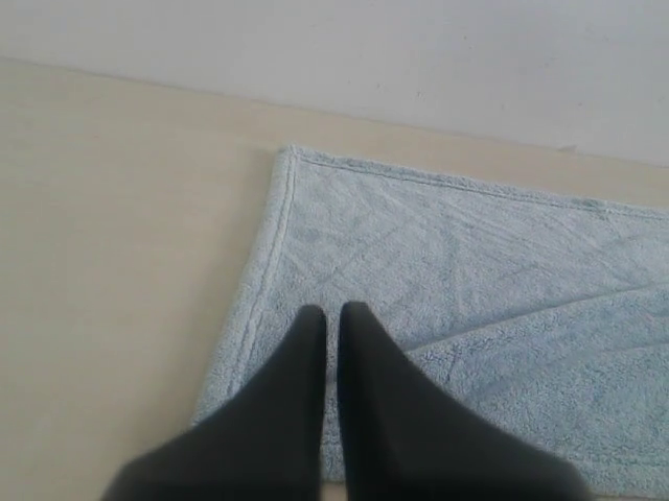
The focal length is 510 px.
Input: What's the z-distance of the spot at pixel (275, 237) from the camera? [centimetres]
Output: 42.7 centimetres
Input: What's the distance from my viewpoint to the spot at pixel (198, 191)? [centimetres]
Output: 46.3 centimetres
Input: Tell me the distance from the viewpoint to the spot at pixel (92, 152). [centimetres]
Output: 48.6 centimetres
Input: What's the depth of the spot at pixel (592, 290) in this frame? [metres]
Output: 0.442 metres
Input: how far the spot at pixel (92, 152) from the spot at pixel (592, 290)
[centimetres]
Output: 46.5 centimetres
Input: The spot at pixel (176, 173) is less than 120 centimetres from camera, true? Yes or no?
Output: yes
